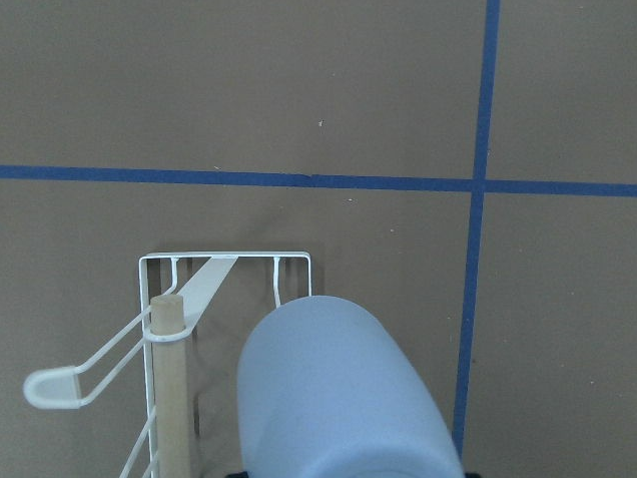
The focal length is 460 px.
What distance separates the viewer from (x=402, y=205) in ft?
1.20

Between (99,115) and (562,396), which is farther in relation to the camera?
(562,396)

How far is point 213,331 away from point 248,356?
0.20 metres

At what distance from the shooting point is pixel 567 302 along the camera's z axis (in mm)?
380

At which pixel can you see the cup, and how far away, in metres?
[344,395], 0.139 metres

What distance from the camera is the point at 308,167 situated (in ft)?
1.17

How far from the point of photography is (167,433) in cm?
20.0

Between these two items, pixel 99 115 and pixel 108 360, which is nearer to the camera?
pixel 99 115

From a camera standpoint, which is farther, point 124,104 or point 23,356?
point 23,356

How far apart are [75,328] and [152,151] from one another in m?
0.15

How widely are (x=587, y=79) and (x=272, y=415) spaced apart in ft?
1.15

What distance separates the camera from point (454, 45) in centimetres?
34.7

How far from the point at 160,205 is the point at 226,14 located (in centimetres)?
15.0

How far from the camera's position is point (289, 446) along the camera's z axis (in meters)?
0.13

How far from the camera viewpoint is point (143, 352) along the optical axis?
1.225 feet

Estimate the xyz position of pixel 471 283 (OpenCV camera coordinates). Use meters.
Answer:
(0.123, 0.036, 0.375)

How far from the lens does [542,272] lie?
37.6 centimetres

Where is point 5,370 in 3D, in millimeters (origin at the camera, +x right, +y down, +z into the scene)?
(-253, 106, 374)

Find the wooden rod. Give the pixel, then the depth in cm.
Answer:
(170, 389), 19.7 cm
